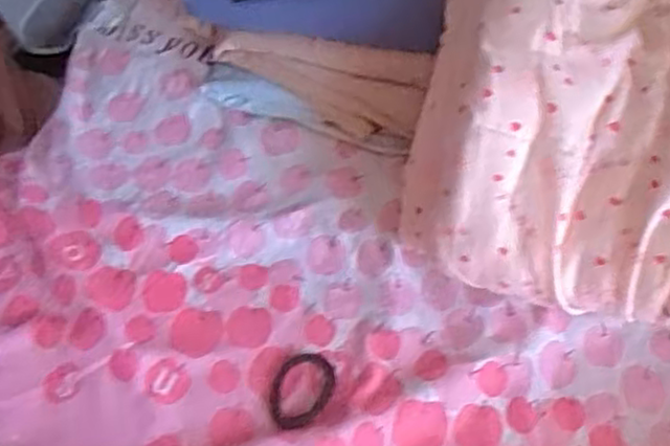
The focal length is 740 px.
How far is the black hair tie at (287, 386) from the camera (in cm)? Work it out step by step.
Opposite edges: (301, 352), (301, 429)
Real size ≈ 6.6 cm
Apparent size = 429 − 352 = 77 px
Depth = focal length × real size / apparent size = 740 × 6.6 / 77 = 63.4 cm
